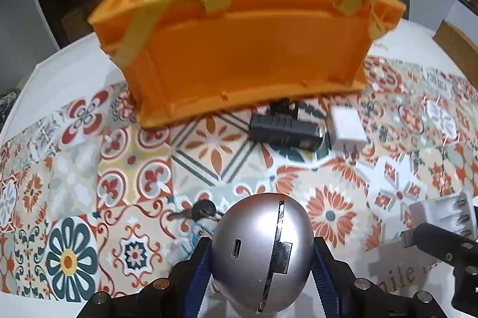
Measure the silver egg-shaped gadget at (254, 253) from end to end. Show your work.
Actual span ≈ 4.9 cm
Opposite edges: (211, 253), (313, 253)
Span in the image = 313 - 211 = 102 px
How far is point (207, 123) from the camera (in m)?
0.229
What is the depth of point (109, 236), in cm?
17.5
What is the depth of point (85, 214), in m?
0.180
